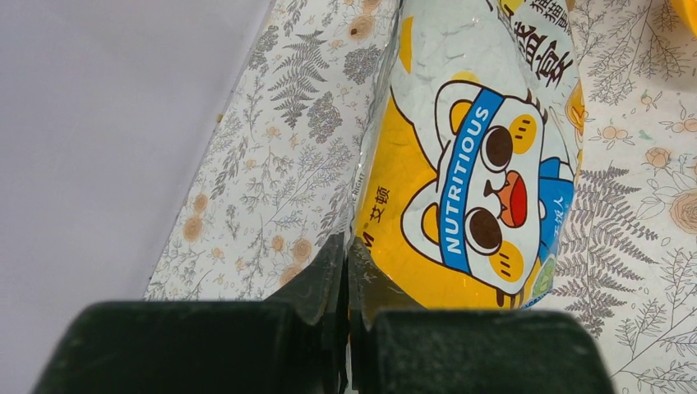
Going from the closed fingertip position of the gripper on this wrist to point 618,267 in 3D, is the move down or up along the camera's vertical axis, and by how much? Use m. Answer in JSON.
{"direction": "down", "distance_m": 0.041}

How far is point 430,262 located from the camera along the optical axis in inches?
6.61

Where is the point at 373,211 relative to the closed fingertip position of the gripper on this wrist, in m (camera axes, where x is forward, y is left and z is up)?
(0.006, -0.012, 0.014)

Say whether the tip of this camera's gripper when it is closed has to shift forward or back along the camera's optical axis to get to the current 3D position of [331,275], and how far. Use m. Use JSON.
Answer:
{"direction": "back", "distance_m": 0.050}

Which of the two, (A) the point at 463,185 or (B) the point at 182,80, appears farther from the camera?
(B) the point at 182,80

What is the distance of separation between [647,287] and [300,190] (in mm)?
378

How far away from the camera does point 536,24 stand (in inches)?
8.21

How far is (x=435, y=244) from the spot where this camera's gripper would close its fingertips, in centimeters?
4.8

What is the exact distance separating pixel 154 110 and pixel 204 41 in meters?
0.13

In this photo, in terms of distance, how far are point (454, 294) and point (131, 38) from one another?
0.50 meters

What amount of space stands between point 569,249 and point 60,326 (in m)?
0.64

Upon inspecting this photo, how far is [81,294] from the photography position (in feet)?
1.61

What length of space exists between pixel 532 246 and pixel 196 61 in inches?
20.67

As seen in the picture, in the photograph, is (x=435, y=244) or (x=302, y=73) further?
(x=302, y=73)

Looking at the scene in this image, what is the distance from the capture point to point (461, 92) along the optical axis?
0.18 m

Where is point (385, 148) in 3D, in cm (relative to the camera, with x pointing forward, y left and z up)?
(16.1, -1.6, 2.3)

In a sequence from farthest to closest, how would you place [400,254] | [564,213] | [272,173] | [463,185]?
[272,173] > [564,213] > [463,185] > [400,254]

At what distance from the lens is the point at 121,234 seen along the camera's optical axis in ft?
1.68

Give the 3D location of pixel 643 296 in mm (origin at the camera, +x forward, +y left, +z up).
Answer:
(302, -254, -83)

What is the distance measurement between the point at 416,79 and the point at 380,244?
0.08 metres

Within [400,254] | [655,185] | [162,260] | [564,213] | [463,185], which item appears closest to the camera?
[400,254]

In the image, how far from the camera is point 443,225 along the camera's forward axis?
173mm

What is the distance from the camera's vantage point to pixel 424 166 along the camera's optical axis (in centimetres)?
16.9

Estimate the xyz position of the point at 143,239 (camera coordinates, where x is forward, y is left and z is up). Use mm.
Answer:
(546, 322, -60)

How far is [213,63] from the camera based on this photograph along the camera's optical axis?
0.55 metres

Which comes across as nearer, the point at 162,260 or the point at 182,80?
the point at 182,80

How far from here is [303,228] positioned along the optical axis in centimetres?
45.9
